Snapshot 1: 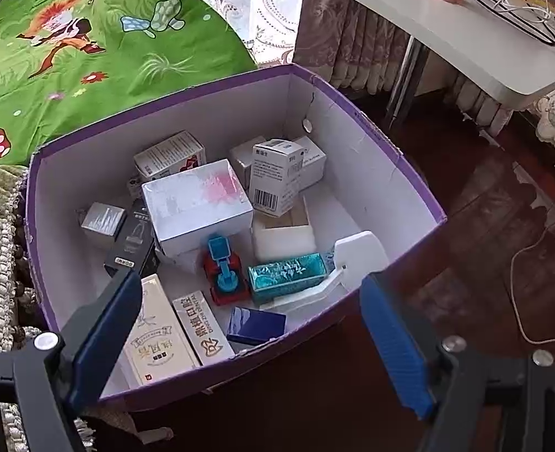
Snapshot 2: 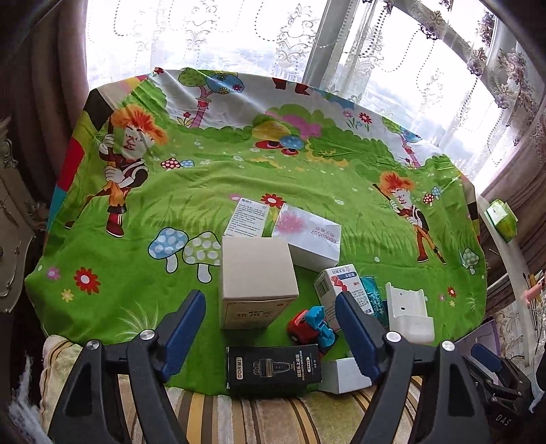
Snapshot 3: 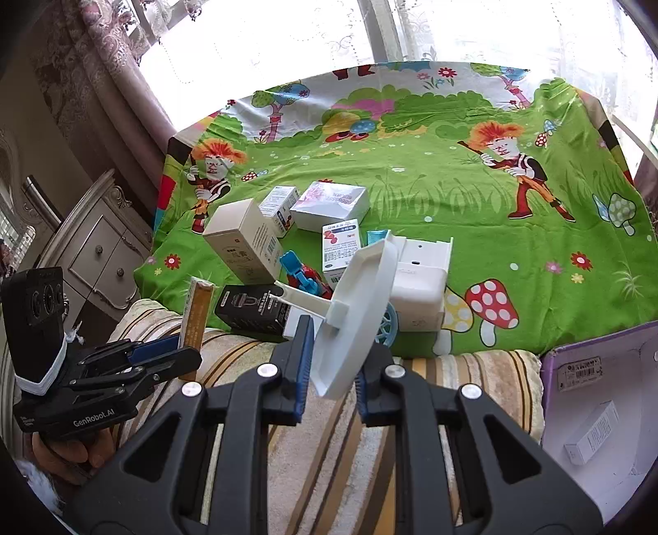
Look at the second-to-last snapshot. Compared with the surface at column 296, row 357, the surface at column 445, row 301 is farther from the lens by 12 cm.
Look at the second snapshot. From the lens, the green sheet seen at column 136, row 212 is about 25 cm away.
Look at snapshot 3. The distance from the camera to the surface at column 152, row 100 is 47 cm.
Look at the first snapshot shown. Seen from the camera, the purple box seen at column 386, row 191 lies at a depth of 32 cm.
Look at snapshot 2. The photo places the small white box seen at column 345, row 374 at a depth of 15 cm.
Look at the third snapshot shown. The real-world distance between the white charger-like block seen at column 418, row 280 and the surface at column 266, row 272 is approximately 17 cm.
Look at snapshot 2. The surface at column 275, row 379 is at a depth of 15 cm.
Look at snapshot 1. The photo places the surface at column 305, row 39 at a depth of 95 cm.
